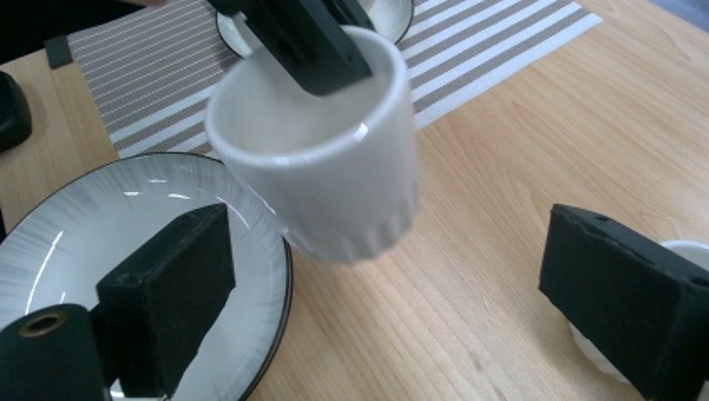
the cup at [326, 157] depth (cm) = 9.2
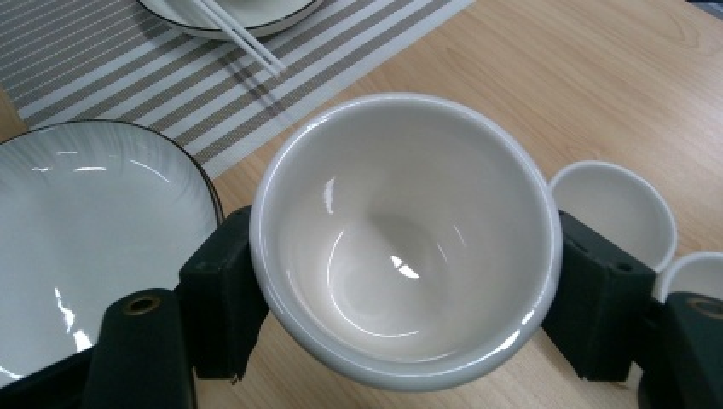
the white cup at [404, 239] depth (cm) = 9.3
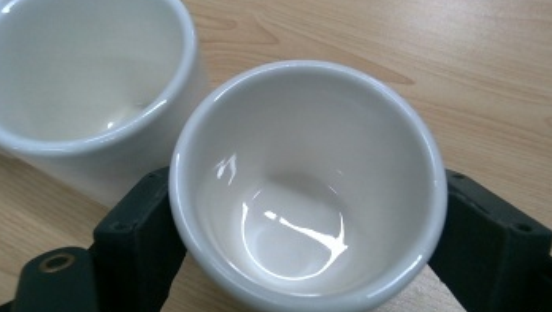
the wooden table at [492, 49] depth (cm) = 18.2
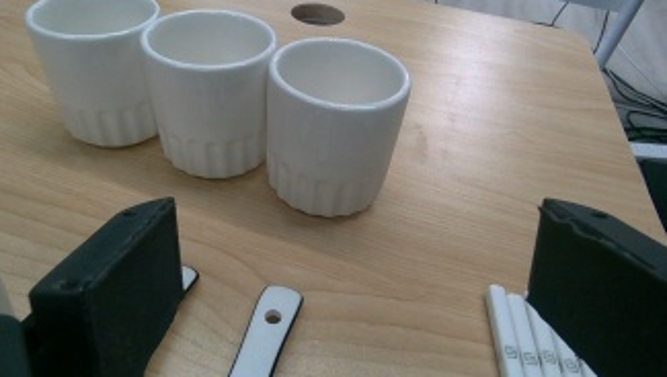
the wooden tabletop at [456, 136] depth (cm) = 29.3
